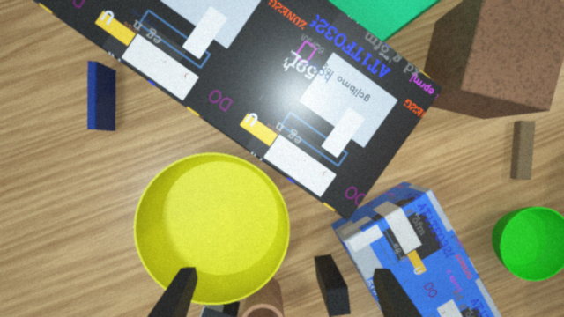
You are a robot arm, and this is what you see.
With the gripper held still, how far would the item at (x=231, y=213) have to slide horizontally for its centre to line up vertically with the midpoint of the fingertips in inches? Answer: 2.1 in
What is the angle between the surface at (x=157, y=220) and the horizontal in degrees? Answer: 68°
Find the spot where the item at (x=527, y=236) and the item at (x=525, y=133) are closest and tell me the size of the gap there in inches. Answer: 1.0 in
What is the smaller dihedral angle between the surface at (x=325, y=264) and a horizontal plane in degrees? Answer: 90°
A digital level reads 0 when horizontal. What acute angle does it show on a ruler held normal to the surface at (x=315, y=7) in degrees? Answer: 90°
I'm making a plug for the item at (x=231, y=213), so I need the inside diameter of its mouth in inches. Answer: 4.7 in
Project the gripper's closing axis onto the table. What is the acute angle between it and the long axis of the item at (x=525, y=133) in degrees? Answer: 88°
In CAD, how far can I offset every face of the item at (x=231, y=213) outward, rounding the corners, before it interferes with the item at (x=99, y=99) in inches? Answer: 2.4 in
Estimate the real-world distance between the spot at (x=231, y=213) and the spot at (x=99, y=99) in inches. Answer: 5.6 in
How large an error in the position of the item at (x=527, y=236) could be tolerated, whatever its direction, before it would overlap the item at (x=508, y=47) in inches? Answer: 3.3 in
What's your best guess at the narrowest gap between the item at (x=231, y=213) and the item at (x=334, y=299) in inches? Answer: 1.3 in
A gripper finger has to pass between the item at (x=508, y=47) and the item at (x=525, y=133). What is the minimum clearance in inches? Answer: 1.1 in
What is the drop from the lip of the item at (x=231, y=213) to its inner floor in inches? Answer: 1.2 in
